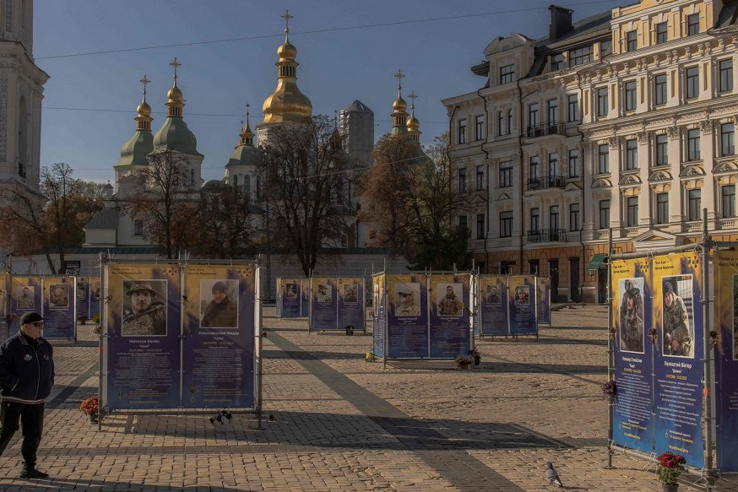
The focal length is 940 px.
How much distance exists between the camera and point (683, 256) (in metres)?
8.92

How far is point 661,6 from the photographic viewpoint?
5101cm

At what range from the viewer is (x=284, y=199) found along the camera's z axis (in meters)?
65.7

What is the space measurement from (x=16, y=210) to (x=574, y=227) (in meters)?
38.3

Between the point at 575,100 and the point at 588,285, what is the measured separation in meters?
11.2

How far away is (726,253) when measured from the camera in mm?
8622

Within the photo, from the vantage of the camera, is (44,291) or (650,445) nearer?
(650,445)

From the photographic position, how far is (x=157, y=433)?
1216 cm

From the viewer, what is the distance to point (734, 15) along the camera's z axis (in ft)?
156

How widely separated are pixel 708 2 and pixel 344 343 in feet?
96.9

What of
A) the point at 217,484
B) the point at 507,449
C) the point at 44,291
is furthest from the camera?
the point at 44,291

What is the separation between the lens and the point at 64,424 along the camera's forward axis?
496 inches

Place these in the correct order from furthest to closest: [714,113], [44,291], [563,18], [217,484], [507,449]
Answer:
1. [563,18]
2. [714,113]
3. [44,291]
4. [507,449]
5. [217,484]

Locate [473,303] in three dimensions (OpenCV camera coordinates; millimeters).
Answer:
(2796, 1546, 25543)

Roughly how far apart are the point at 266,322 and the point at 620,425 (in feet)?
113

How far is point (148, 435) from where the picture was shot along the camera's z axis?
39.4ft

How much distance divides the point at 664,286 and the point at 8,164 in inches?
2518

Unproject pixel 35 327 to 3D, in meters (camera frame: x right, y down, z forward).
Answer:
(-3.40, 0.84, 9.46)

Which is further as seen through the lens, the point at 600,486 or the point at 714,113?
the point at 714,113

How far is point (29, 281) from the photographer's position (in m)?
29.9

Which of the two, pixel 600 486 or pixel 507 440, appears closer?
pixel 600 486

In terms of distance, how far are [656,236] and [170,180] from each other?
33156 mm

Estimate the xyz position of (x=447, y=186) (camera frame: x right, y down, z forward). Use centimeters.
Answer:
(532, -404, 6494)
